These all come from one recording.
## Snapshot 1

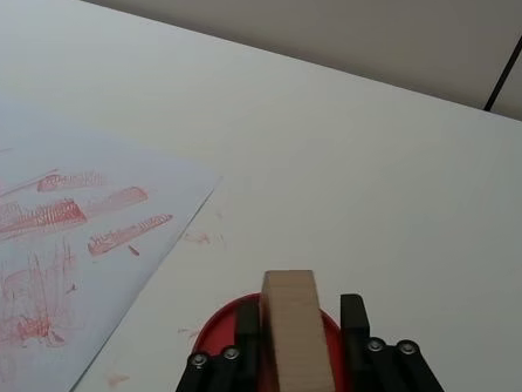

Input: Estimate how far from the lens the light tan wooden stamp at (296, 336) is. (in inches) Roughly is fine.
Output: 6 in
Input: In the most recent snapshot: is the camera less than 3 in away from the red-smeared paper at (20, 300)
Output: no
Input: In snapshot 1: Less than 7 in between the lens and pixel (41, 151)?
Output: no
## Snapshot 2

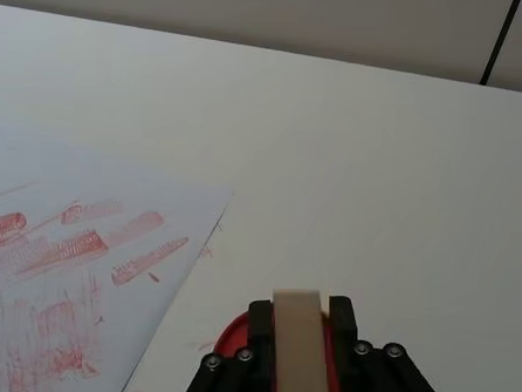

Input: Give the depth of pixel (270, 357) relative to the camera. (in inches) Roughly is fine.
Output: 6 in
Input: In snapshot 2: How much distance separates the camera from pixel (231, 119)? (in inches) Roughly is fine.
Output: 12 in
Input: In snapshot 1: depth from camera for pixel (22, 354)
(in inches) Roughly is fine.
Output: 7 in
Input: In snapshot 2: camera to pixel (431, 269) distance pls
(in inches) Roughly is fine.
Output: 9 in
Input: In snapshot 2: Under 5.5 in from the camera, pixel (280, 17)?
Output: no
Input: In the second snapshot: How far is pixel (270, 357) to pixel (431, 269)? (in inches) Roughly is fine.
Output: 5 in
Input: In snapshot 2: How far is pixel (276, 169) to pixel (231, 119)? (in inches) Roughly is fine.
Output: 2 in
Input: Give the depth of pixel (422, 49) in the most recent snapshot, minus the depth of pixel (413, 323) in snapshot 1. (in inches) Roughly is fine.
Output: 5 in
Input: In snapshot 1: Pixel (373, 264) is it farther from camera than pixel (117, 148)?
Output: no
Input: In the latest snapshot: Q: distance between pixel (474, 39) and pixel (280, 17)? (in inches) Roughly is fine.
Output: 6 in
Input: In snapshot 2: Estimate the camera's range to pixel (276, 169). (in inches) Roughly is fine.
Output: 11 in
